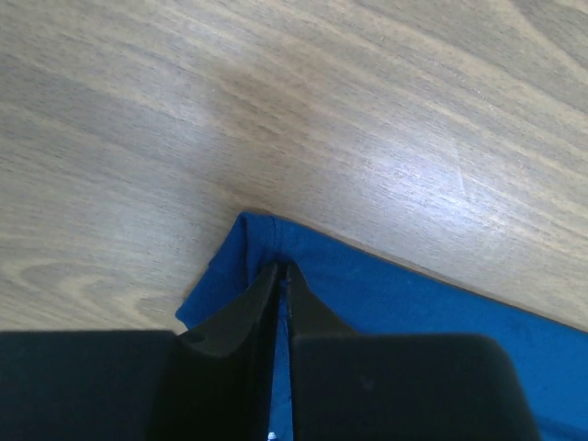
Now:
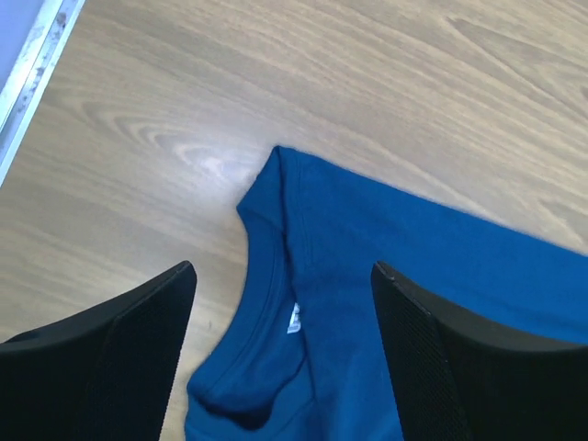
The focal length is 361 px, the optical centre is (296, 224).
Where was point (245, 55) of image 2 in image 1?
[103, 93]
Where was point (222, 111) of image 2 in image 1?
[77, 200]
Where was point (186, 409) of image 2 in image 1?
out of view
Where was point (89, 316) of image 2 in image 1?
on the gripper
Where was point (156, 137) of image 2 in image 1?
out of view
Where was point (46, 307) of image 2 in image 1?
out of view
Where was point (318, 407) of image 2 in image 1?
out of view
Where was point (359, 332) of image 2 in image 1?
out of view
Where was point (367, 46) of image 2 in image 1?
[344, 61]
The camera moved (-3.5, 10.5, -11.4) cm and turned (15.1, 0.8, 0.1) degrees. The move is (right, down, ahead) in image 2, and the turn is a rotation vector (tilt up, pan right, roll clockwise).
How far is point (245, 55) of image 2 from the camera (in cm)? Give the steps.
Same point in image 1: (103, 93)
Lens distortion: small
Corrected for the turn = (103, 93) rotated by (-15.1, -0.8, -0.1) degrees = (108, 193)
Disparity in y = 193 - 55 = 138 px
Pixels from centre = 193 - 224 = -31 px
Depth = (focal length * move down - pixels from centre * move ahead) / disparity = (361 * 10.5 - (-31) * (-11.4)) / 138 = (3790.5 - 353.4) / 138 = 3437.1 / 138 = 24.9 cm
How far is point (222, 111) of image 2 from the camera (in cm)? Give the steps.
Same point in image 1: (77, 200)
Lens distortion: small
Corrected for the turn = (77, 200) rotated by (-15.1, -0.8, -0.1) degrees = (66, 297)
Disparity in y = 297 - 111 = 186 px
Pixels from centre = 297 - 224 = 73 px
Depth = (focal length * move down - pixels from centre * move ahead) / disparity = (361 * 10.5 - 73 * (-11.4)) / 186 = (3790.5 - (-832.2)) / 186 = 4622.7 / 186 = 24.9 cm
